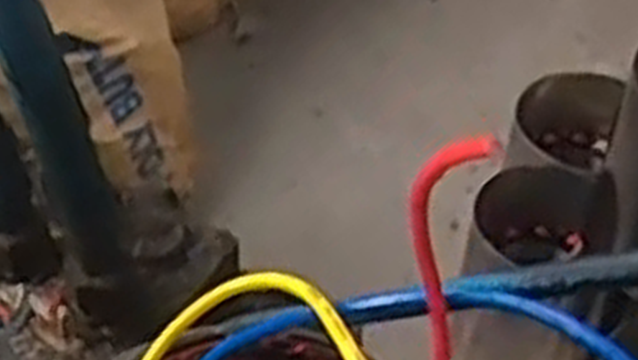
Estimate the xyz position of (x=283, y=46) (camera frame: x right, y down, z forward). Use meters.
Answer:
(-0.039, -0.143, 1.362)

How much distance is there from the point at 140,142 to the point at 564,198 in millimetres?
352

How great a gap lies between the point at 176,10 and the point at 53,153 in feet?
2.636

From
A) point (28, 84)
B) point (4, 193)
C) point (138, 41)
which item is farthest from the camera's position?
point (138, 41)

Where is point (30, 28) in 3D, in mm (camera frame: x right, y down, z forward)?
(-118, -62, 507)

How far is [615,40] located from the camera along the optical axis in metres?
1.357

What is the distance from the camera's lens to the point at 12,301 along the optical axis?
2.033ft

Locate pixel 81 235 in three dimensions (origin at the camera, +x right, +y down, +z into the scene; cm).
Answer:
(-11.2, 2.6, 58.3)

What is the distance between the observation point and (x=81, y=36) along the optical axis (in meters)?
1.036

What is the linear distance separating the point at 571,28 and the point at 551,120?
332 mm

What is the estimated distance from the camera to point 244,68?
134.1 cm

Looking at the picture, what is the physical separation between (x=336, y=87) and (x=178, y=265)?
2.376 feet

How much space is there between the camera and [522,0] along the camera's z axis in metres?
1.425

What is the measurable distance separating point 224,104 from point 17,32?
0.831 meters

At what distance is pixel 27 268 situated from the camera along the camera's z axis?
622 mm

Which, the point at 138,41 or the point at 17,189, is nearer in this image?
the point at 17,189

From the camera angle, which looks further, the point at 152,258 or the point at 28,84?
the point at 152,258

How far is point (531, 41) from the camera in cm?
138.7

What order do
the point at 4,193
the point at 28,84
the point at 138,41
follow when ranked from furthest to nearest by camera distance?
the point at 138,41, the point at 4,193, the point at 28,84

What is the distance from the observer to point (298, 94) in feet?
4.380

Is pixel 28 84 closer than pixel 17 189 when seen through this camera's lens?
Yes

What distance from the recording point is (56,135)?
21.23 inches

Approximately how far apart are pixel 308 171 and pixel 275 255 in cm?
8.4
